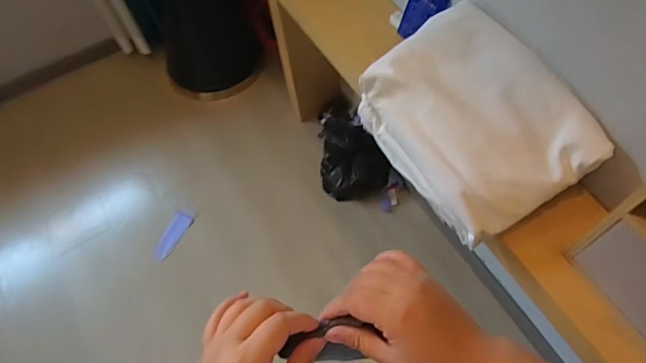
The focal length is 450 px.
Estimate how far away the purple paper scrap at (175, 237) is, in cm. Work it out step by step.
Endpoints: (188, 211), (156, 261)
Physical span ~ 21.5 cm
Span in pixels = sqrt((188 - 156)**2 + (261 - 211)**2) = 59 px
Depth = focal length * physical span / span in pixels = 450 * 21.5 / 59 = 164.0 cm
